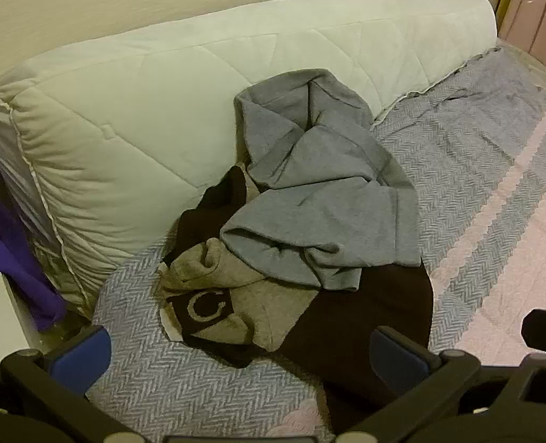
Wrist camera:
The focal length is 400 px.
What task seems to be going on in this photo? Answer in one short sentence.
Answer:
The gripper seems to be about to pick up or tidy crumpled clothes on a bed.
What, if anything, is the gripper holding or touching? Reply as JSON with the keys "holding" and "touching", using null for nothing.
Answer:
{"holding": null, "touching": null}
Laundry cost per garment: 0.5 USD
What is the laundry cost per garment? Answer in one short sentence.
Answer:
The laundry cost per garment is 0.5 USD.
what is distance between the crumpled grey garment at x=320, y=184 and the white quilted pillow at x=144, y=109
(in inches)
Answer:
About 10.1 in
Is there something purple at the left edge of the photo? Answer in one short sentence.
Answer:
Yes, there is something purple at the left edge.
